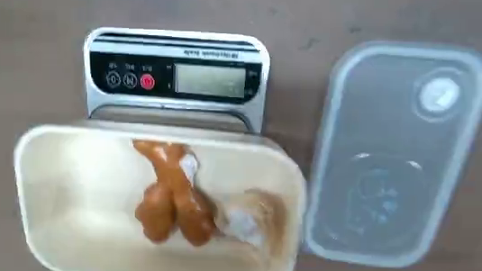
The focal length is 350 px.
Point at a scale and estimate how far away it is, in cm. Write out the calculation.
Position in the image: (150, 76)
Opposite edges: (84, 69), (266, 85)
Span in the image = √((266 − 84)² + (85 − 69)²) = 183 px
Actual span ≈ 14.7 cm
Depth = focal length × actual span ÷ span in the image = 350 × 14.7 ÷ 183 = 28.1 cm
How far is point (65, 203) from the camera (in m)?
0.29
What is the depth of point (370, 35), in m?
0.26
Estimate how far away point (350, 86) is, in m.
0.27
